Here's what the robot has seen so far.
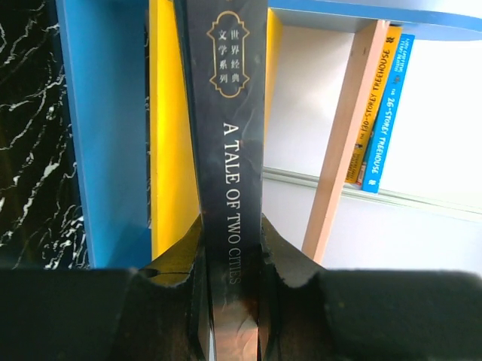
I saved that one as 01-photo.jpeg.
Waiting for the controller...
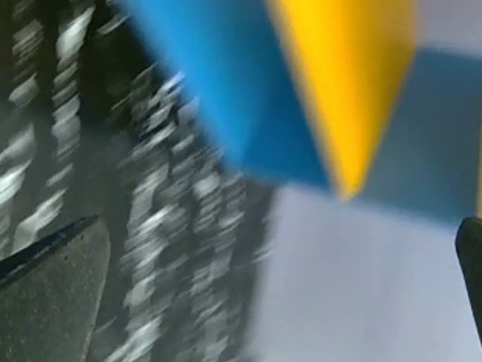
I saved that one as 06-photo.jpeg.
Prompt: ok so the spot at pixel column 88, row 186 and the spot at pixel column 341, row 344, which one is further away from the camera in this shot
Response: spot at pixel column 341, row 344

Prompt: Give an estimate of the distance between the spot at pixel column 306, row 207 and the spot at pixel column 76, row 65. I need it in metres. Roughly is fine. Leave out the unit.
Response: 0.42

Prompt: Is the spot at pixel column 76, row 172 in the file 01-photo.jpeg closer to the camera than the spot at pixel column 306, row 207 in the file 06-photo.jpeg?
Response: yes

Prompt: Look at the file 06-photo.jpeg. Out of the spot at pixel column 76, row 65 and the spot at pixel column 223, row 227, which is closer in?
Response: spot at pixel column 76, row 65

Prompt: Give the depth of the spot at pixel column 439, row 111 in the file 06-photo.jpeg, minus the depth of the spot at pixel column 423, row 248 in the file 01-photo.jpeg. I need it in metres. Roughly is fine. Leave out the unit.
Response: -0.20

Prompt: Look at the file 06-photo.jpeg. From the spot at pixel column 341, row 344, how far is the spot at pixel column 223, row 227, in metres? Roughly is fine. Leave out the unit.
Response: 0.24

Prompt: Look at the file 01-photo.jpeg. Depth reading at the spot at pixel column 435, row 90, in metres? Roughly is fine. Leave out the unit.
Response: 0.63

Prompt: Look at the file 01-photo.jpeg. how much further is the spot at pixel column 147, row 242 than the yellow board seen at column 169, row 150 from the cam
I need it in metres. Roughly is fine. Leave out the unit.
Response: 0.22

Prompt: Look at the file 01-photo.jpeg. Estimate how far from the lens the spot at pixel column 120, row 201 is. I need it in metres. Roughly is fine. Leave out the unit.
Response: 0.60

